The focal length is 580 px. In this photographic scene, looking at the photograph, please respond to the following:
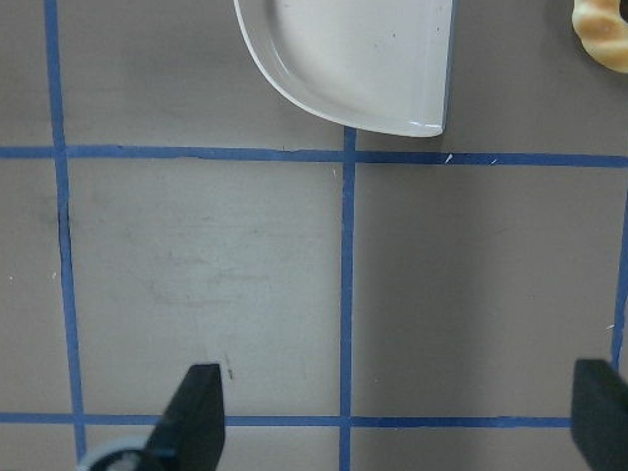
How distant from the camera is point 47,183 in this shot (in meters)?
0.499

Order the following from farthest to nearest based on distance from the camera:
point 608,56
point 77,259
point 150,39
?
point 77,259, point 150,39, point 608,56

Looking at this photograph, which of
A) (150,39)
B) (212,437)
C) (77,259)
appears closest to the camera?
(212,437)

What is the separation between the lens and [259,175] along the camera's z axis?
1.600 ft

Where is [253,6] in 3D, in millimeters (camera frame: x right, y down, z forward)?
(-46, -173, 443)

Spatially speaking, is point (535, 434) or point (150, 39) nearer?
point (150, 39)

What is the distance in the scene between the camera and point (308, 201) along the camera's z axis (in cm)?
49.0

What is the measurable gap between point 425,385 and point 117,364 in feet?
0.889

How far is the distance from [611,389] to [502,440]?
44.4 cm

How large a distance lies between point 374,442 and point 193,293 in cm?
21.0

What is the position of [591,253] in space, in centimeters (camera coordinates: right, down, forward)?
(23.8, 1.6, 48.5)

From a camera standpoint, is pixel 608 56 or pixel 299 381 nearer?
pixel 608 56

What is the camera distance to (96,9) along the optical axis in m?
0.471

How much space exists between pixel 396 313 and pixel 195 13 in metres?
0.298

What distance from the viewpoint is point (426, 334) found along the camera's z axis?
506 millimetres

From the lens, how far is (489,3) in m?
0.452

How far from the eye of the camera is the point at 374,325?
50.7 centimetres

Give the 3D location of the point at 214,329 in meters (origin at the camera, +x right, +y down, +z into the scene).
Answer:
(-0.085, 0.082, 0.515)

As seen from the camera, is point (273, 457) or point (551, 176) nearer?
point (551, 176)

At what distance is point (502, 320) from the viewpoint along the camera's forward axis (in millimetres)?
500

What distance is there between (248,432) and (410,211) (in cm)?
24.6

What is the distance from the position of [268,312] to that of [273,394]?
76 mm

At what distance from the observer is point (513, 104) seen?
46.6cm
